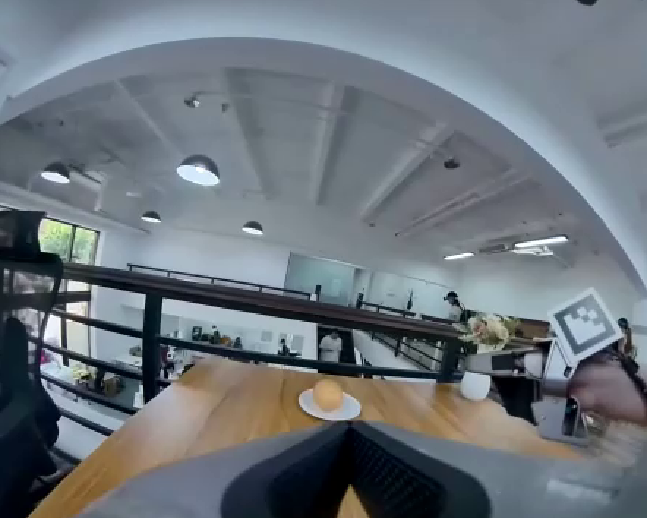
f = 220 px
camera depth of the spot at pixel (303, 148) ... 4.25 m
depth reading for the spot at pixel (390, 214) ... 5.99 m
the spot at pixel (388, 417) camera distance ... 0.43 m
the spot at pixel (341, 316) depth (from camera) ... 0.82 m
distance camera to the spot at pixel (284, 126) ... 3.71 m
